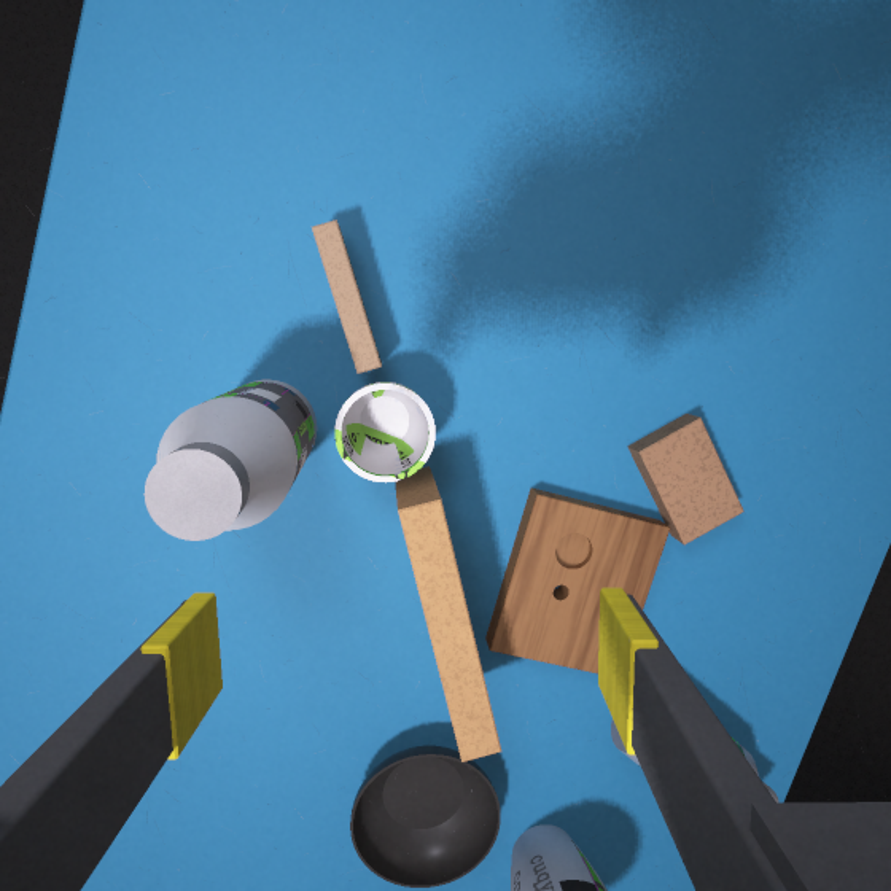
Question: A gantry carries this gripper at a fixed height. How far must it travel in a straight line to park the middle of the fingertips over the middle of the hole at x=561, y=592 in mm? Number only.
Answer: 121

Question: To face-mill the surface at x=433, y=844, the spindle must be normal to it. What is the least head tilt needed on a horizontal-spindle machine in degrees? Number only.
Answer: 52

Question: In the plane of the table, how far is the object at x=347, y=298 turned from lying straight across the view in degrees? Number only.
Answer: 74

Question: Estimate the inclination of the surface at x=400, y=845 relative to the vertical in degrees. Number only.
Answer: 49

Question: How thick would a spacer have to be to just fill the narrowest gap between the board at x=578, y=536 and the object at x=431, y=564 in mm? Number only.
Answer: 8

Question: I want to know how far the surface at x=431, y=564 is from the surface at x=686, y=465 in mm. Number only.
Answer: 156

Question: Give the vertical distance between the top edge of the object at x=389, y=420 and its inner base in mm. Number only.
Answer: 44

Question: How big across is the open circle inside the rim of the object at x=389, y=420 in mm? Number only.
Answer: 42

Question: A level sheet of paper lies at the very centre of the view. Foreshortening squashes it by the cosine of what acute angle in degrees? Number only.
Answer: 12

